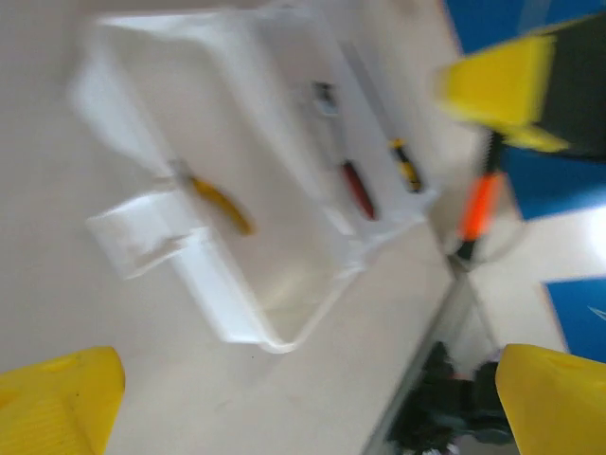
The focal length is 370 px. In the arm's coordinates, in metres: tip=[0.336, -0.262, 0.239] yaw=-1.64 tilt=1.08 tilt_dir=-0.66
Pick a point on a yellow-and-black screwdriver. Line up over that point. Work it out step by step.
Yellow-and-black screwdriver: pixel (407, 168)
Where the gripper would land: (65, 369)
Offset right in the image ≈ 0.240 m
Offset up in the image ≈ 0.191 m
Image right, in the arm's axes = (cos(yaw), sin(yaw)) = (cos(-1.64), sin(-1.64)) = (-0.069, -0.998)
Image up, in the arm's axes = (-sin(yaw), cos(yaw)) = (0.998, -0.069)
Move = offset right × image right + offset up × image up = 0.240 × (-0.069, -0.998) + 0.191 × (0.998, -0.069) = (0.174, -0.253) m
New position = tip + move = (0.336, -0.262) + (0.174, -0.253) = (0.510, -0.515) m
Distance to move = √(0.174² + (-0.253)²) = 0.307 m
Lined up to begin with (within 0.02 m)? 0.307 ≥ 0.02, so no
